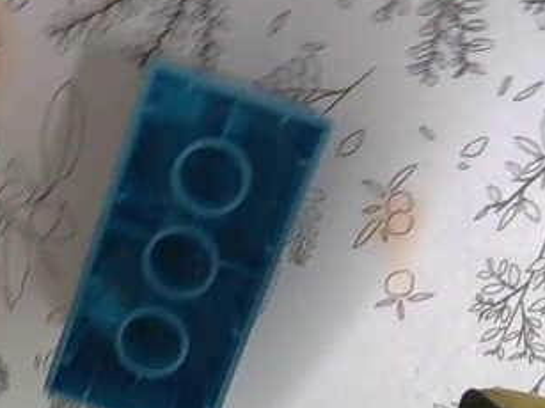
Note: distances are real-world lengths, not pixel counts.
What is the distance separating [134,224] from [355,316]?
5.3 cm

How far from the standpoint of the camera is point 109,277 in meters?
0.120

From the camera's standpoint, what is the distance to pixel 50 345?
14.6cm

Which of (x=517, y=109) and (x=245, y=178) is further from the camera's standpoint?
(x=517, y=109)

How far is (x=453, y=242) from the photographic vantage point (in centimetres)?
14.3

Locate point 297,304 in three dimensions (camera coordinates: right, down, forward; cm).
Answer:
(0.5, 2.1, 14.6)

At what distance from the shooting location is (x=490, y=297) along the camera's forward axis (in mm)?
147

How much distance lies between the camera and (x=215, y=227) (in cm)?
11.9

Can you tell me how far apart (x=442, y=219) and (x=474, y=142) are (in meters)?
0.016

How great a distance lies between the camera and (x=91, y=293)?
0.395 feet

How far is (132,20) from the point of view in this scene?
130mm

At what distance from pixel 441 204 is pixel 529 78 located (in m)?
0.029

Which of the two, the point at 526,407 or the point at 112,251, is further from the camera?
the point at 112,251

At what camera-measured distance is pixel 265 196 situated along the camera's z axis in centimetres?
11.8

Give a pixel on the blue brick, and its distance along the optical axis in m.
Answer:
[187, 251], 0.121 m

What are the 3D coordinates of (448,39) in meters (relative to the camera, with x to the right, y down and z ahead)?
(0.033, -0.031, 0.134)

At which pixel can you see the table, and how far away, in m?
(533, 13), 0.133 m
